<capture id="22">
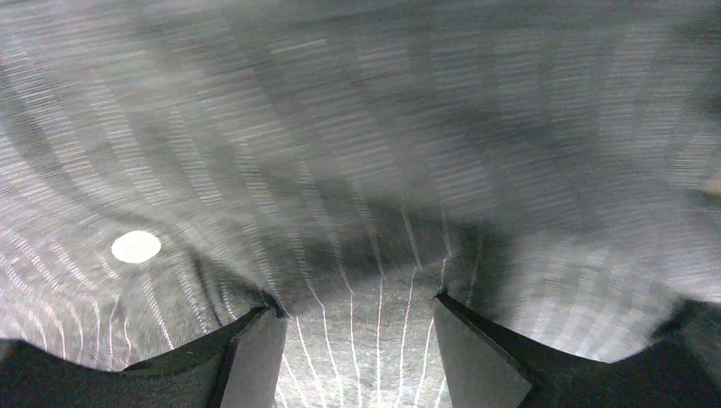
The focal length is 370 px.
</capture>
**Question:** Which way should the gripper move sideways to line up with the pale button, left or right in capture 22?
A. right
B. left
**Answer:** B

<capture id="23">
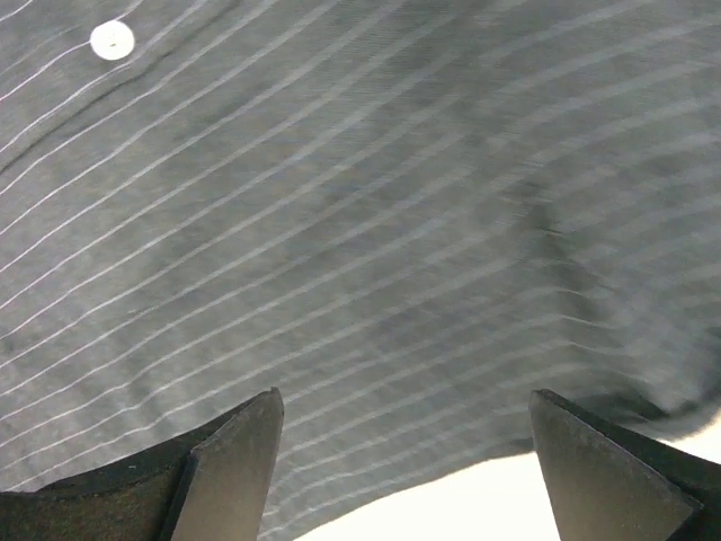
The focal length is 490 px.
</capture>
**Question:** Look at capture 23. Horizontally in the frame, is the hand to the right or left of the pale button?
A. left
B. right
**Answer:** B

